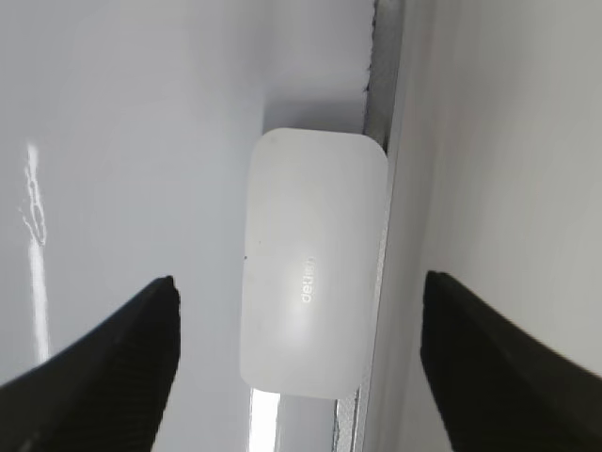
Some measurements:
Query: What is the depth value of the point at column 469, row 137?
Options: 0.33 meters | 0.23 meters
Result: 0.23 meters
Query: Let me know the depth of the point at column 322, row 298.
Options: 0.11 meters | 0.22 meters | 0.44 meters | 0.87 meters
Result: 0.22 meters
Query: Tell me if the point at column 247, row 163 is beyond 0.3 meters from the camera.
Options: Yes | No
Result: No
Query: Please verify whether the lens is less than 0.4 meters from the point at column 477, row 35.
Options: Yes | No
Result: Yes
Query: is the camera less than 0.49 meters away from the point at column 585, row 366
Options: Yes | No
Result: Yes
